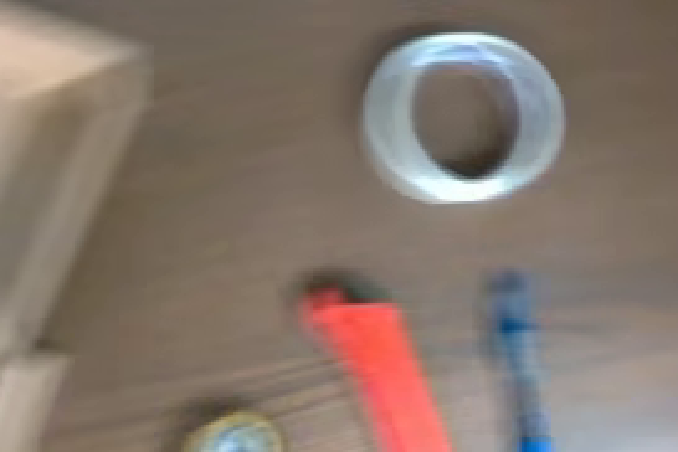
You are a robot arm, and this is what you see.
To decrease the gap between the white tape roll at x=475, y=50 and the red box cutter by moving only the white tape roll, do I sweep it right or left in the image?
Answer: Left
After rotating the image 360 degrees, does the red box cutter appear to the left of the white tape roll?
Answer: Yes
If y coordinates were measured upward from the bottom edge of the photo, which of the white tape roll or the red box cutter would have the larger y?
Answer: The white tape roll
